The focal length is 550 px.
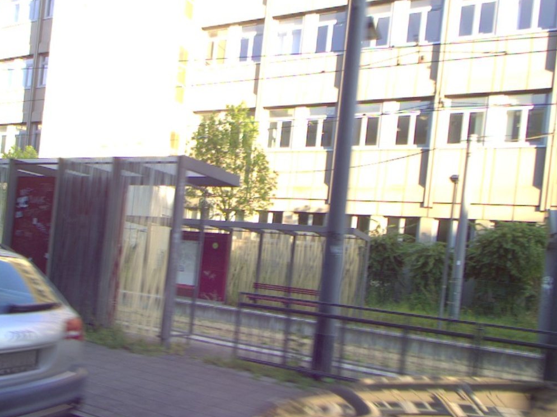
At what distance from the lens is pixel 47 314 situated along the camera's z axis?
139 inches

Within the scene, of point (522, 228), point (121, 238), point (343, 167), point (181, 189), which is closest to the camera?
point (343, 167)

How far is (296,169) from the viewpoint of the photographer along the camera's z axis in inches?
1143

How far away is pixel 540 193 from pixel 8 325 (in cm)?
2470

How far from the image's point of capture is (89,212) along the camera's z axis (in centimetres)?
866

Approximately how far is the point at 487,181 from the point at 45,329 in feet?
80.5

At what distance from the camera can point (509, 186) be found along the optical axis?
25240 mm

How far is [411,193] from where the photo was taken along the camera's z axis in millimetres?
26511

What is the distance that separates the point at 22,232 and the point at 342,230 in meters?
5.73

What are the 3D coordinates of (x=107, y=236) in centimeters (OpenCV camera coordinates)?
(-264, 40, 826)

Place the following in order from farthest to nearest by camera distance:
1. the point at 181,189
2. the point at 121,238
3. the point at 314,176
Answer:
the point at 314,176 > the point at 121,238 > the point at 181,189

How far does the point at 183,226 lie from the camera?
8028 millimetres

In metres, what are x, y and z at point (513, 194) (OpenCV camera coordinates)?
(9.52, -0.43, 24.99)

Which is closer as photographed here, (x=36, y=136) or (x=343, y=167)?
(x=343, y=167)

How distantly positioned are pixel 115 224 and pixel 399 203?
65.6ft

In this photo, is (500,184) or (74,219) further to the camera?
(500,184)

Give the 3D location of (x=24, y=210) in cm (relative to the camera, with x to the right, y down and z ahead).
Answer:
(-448, 0, 928)

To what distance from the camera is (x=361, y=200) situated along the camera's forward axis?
2733 cm

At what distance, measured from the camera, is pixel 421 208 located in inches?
1036

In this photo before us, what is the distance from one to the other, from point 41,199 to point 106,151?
72.8 feet

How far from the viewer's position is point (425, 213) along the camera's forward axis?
26.2m

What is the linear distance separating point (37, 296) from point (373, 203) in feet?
79.1

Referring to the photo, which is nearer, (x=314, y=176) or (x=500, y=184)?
(x=500, y=184)
